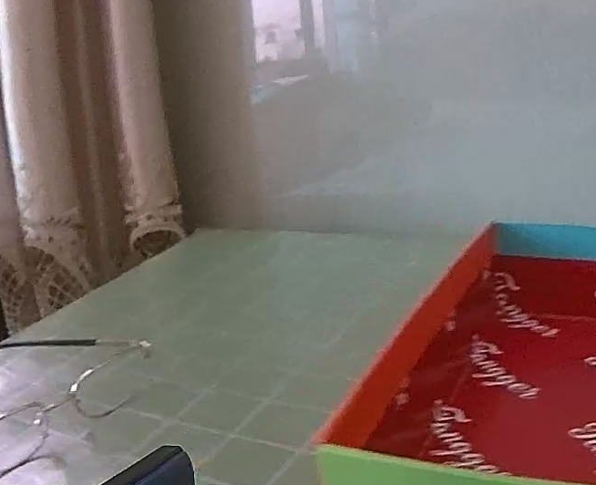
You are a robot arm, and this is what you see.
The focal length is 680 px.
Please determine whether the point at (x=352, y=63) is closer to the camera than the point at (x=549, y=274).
No.

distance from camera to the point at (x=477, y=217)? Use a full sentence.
From the viewpoint of this photo, the point at (x=477, y=217) is 57.1 cm away.

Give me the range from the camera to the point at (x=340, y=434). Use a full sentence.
Relative to the camera, the point at (x=340, y=434) sits at a depth of 20.2 cm.

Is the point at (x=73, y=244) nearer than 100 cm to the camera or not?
Yes.

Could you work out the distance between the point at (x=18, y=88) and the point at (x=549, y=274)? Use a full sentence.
Measured in 3D, the distance from the point at (x=18, y=88) to the point at (x=549, y=274) is 50.2 cm.

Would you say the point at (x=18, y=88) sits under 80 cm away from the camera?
Yes.

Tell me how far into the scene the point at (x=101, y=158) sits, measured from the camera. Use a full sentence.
The distance between the lens and the point at (x=101, y=158) is 68.0 cm.

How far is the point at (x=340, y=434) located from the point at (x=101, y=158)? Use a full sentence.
As the crow flies, the point at (x=340, y=434) to the point at (x=101, y=158) is 54.4 cm.

